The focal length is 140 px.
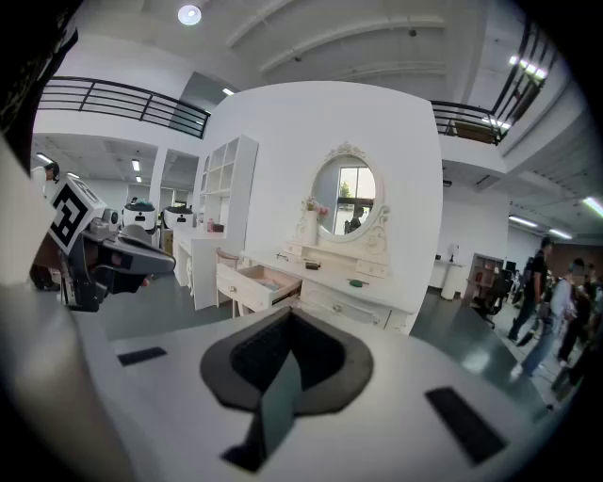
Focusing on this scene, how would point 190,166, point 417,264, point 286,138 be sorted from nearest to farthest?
point 417,264 < point 286,138 < point 190,166

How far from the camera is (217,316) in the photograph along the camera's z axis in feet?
3.95

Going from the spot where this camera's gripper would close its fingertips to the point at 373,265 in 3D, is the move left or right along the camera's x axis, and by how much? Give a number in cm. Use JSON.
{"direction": "right", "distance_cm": 42.8}

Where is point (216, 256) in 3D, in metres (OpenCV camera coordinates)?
(-0.804, 0.161, 1.321)

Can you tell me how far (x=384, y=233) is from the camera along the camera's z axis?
776 mm

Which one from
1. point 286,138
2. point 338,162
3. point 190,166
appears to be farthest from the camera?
point 190,166

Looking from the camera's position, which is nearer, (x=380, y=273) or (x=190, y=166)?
(x=380, y=273)

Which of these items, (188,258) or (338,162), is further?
(188,258)

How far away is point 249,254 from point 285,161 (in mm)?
898

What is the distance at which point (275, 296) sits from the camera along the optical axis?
0.54 metres

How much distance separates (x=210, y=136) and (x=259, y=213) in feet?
8.04

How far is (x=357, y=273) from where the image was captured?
739 mm

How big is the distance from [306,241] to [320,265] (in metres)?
0.22

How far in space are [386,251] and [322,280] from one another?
1.556ft

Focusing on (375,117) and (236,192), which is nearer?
(375,117)

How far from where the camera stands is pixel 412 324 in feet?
2.20

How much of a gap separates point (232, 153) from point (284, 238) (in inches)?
44.86

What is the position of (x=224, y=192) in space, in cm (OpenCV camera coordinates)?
(-77.5, -52.2, 141.1)

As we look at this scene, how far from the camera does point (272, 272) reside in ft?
2.75

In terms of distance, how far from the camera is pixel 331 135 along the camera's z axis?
3.036 feet

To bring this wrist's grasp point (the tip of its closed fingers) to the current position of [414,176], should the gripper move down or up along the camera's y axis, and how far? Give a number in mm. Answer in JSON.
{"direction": "up", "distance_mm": 436}

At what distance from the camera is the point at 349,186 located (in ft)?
2.98

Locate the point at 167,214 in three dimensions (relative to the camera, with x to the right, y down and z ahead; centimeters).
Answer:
(-224.4, -46.1, 196.0)

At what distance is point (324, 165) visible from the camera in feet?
3.17

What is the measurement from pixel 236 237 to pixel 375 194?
4.451ft

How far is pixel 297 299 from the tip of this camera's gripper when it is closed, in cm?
63.4

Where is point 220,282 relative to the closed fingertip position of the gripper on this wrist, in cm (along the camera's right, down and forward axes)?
(-36.9, 15.7, 53.5)
